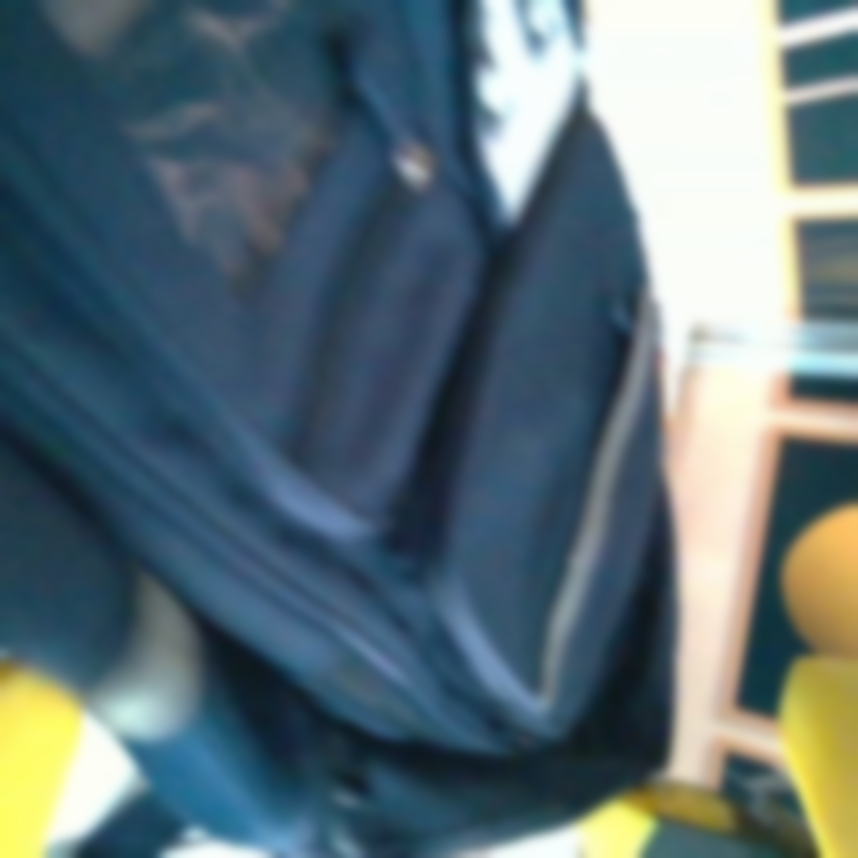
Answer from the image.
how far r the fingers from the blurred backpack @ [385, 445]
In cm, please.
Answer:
around 8.4 centimetres
